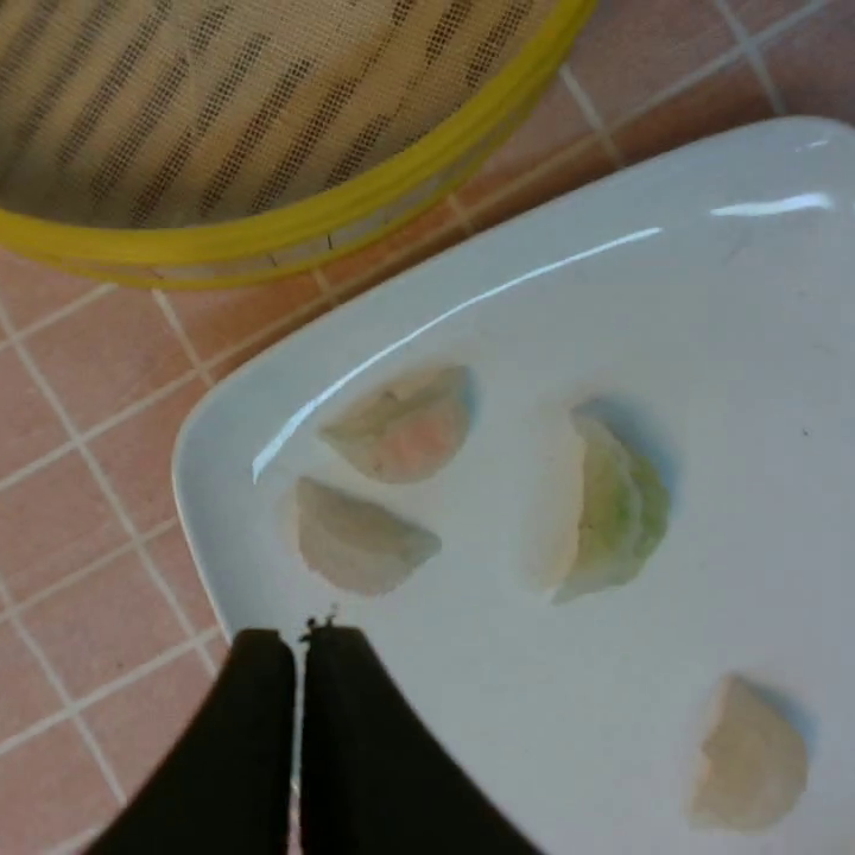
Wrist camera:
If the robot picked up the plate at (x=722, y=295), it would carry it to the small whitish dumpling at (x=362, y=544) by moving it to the left in the frame.
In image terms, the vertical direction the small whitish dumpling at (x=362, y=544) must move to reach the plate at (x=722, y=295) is up.
